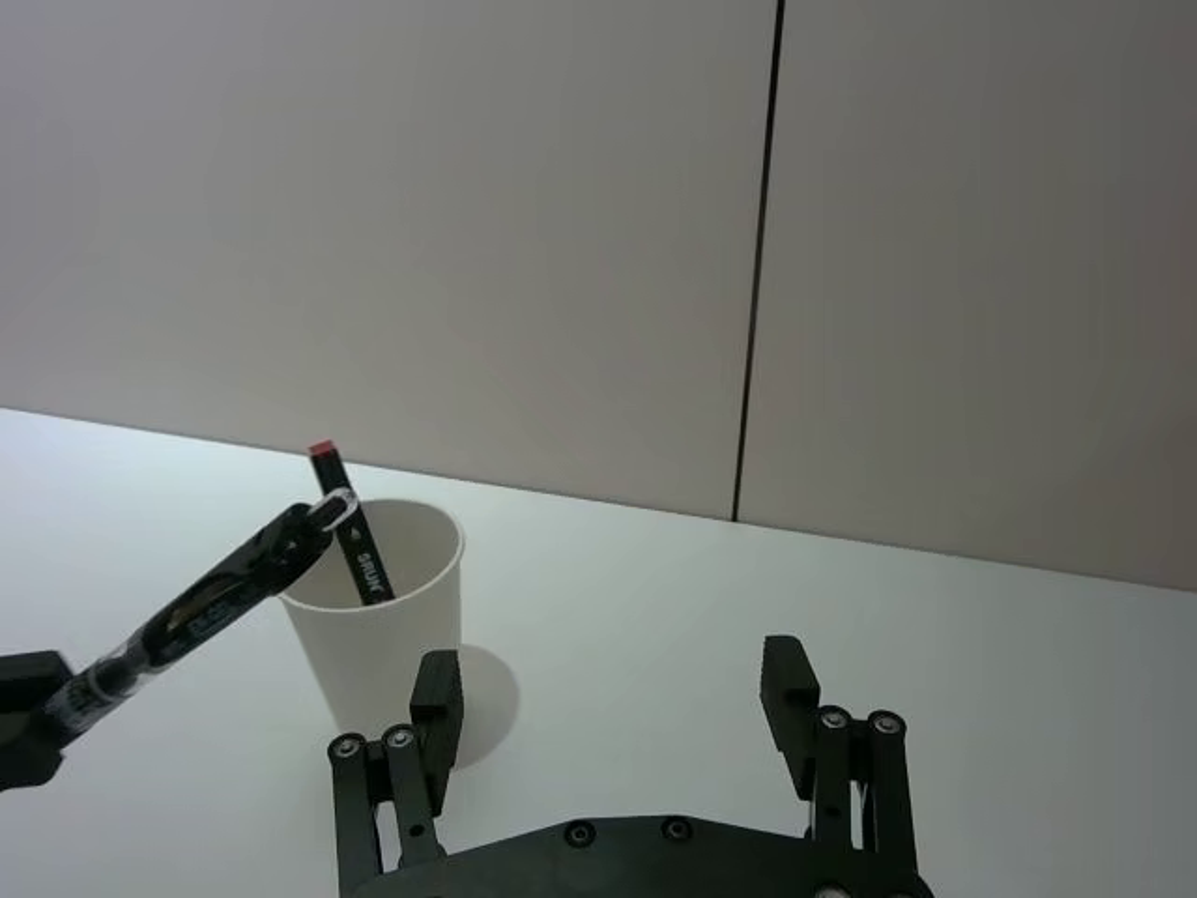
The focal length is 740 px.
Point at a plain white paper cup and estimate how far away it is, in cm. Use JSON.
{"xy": [363, 650], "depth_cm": 31.6}
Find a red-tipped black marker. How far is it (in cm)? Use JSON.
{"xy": [356, 537], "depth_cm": 36.5}
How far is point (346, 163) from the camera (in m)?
0.510
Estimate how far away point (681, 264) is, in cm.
47.9
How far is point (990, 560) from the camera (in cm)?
51.6
